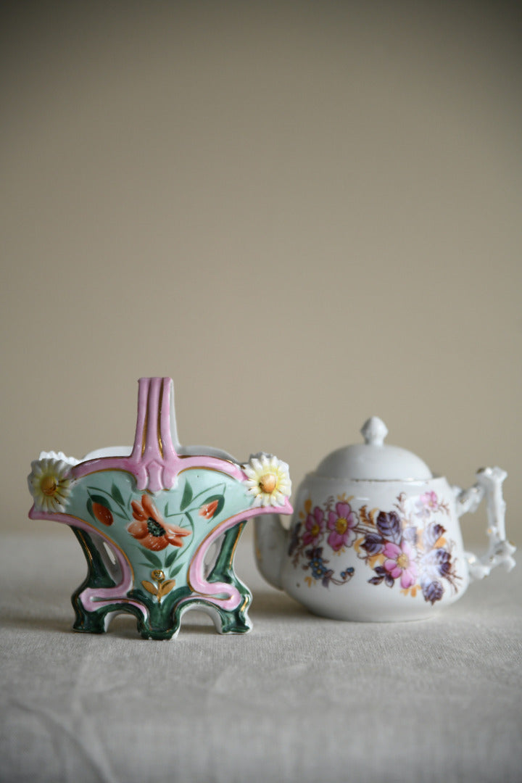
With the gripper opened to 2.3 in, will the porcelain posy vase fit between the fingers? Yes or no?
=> No
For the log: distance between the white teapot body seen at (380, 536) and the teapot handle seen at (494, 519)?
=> Approximately 3.2 in
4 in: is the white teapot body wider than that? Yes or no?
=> Yes
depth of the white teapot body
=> Approximately 25.2 in
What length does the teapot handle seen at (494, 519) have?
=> Approximately 2.3 in
